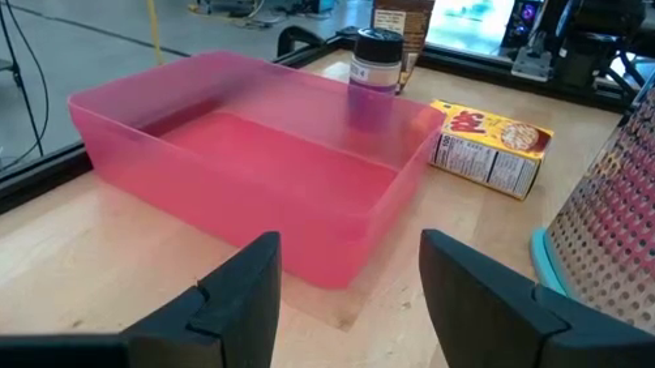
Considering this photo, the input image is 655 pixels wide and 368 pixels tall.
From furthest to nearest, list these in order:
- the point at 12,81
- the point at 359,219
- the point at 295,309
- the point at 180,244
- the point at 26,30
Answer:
the point at 26,30 > the point at 12,81 > the point at 180,244 > the point at 295,309 > the point at 359,219

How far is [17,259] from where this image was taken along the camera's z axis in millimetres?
260

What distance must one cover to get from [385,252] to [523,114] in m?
0.364

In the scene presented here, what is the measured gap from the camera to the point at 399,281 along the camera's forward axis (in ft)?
0.924

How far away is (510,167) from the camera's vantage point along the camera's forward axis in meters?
0.367

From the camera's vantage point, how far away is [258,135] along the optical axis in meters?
0.433

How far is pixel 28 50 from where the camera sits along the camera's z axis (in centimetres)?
289.1

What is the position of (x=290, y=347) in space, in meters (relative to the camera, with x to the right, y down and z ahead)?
(-0.020, 0.089, 0.231)

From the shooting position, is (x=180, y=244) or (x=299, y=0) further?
(x=299, y=0)

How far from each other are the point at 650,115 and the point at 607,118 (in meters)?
0.396

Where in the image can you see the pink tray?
(253,174)

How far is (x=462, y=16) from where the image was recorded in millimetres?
4159

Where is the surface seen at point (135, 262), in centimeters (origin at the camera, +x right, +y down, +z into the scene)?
(-12.5, 5.1, 26.9)

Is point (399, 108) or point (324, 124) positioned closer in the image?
point (399, 108)

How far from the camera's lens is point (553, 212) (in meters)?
0.370

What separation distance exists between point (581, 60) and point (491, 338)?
647mm

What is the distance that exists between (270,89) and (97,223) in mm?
210

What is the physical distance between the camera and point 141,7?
13.883 feet
